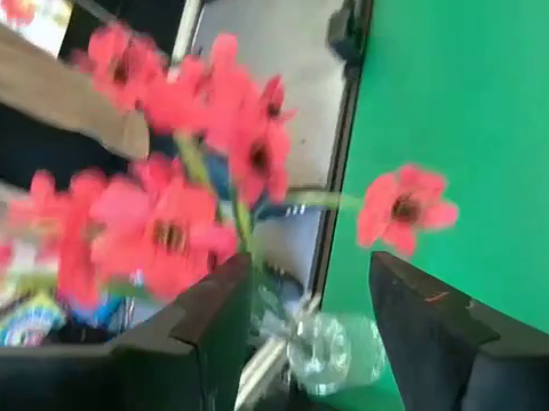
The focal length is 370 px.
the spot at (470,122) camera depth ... 37 cm
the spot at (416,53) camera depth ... 43 cm
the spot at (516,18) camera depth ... 37 cm
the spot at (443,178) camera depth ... 37 cm
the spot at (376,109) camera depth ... 44 cm
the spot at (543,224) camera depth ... 31 cm
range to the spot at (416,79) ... 42 cm
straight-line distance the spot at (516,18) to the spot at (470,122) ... 12 cm
